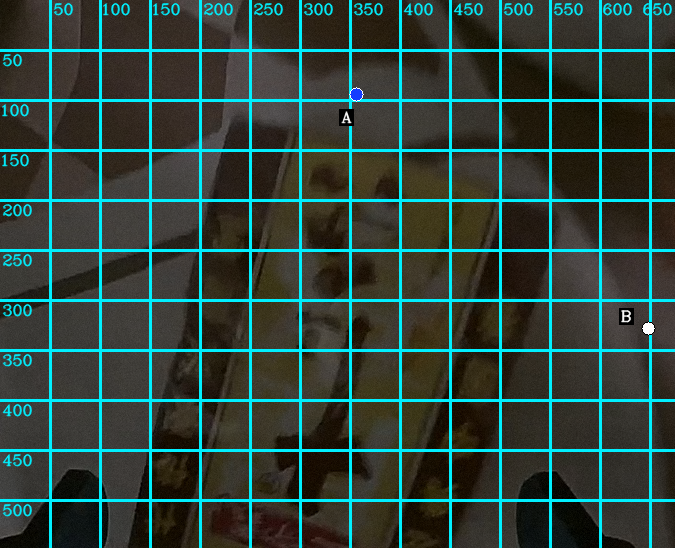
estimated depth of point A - 132mm
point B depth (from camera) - 129mm
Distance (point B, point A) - 90mm
